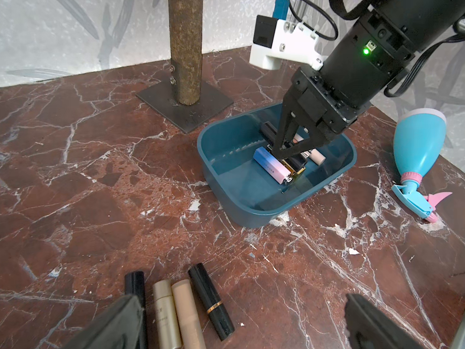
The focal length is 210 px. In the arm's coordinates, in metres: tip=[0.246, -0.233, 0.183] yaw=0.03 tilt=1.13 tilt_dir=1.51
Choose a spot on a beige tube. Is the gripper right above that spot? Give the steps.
Beige tube: pixel (190, 325)
Spot straight below the gripper: (212, 337)
Error right in the picture ≈ -0.025 m
Error up in the picture ≈ 0.009 m
Picture right, in the arm's axes = (cos(yaw), sin(yaw)) = (cos(0.03), sin(0.03)) = (1.000, 0.030)
Picture up, in the arm's axes = (-sin(yaw), cos(yaw)) = (-0.030, 1.000)
Move = error right × picture right + error up × picture up = -0.025 × (1.000, 0.030) + 0.009 × (-0.030, 1.000) = (-0.025, 0.008) m
Target = tip + move = (0.246, -0.233) + (-0.025, 0.008) = (0.221, -0.225) m
Length of the move = √((-0.025)² + 0.008²) = 0.026 m
Lined up (within 0.02 m)? 0.026 ≥ 0.02, so no
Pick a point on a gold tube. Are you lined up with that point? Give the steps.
Gold tube: pixel (166, 316)
Spot straight below the gripper: (212, 337)
Error right in the picture ≈ -0.051 m
Error up in the picture ≈ 0.017 m
Picture right, in the arm's axes = (cos(yaw), sin(yaw)) = (cos(0.03), sin(0.03)) = (1.000, 0.030)
Picture up, in the arm's axes = (-sin(yaw), cos(yaw)) = (-0.030, 1.000)
Move = error right × picture right + error up × picture up = -0.051 × (1.000, 0.030) + 0.017 × (-0.030, 1.000) = (-0.052, 0.015) m
Target = tip + move = (0.246, -0.233) + (-0.052, 0.015) = (0.194, -0.218) m
Length of the move = √((-0.052)² + 0.015²) = 0.054 m
Lined up (within 0.02 m)? 0.054 ≥ 0.02, so no
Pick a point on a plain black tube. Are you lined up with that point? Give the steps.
Plain black tube: pixel (136, 285)
Spot straight below the gripper: (212, 337)
Error right in the picture ≈ -0.088 m
Error up in the picture ≈ 0.043 m
Picture right, in the arm's axes = (cos(yaw), sin(yaw)) = (cos(0.03), sin(0.03)) = (1.000, 0.030)
Picture up, in the arm's axes = (-sin(yaw), cos(yaw)) = (-0.030, 1.000)
Move = error right × picture right + error up × picture up = -0.088 × (1.000, 0.030) + 0.043 × (-0.030, 1.000) = (-0.089, 0.040) m
Target = tip + move = (0.246, -0.233) + (-0.089, 0.040) = (0.157, -0.193) m
Length of the move = √((-0.089)² + 0.040²) = 0.098 m
Lined up (within 0.02 m)? 0.098 ≥ 0.02, so no
